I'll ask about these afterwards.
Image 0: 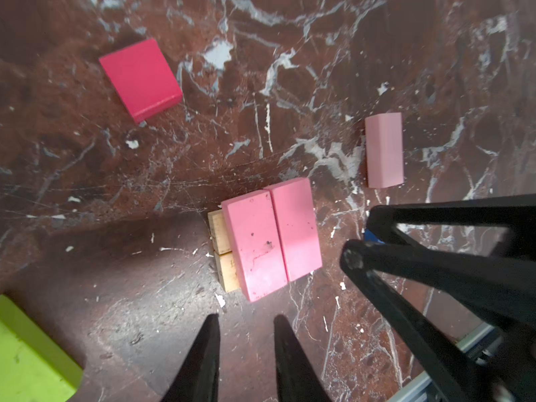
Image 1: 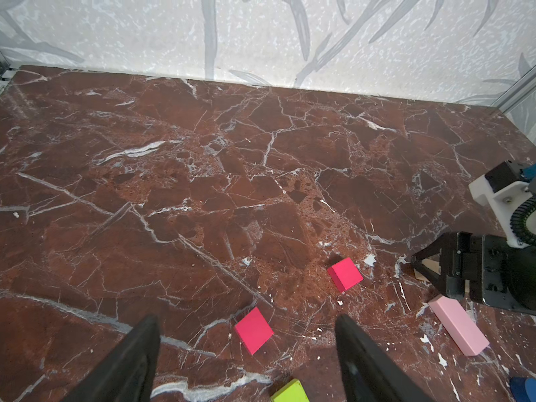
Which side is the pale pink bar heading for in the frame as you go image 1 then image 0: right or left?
Left
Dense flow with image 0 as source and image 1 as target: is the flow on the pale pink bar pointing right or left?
Right
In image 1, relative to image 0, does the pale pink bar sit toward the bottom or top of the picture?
Bottom
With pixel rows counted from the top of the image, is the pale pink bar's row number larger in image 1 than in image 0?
Yes
